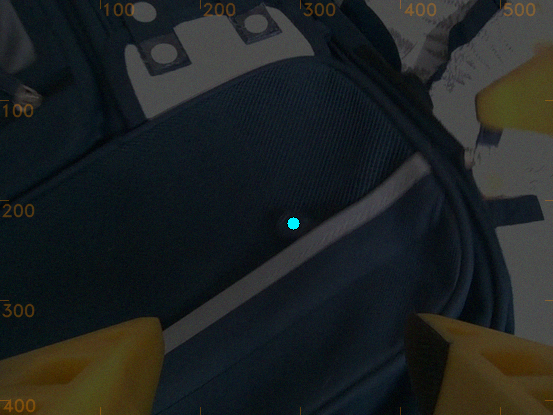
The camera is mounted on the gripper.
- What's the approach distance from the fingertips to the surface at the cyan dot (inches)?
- 2.9 inches
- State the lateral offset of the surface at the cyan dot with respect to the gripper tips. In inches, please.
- 0.2 inches right
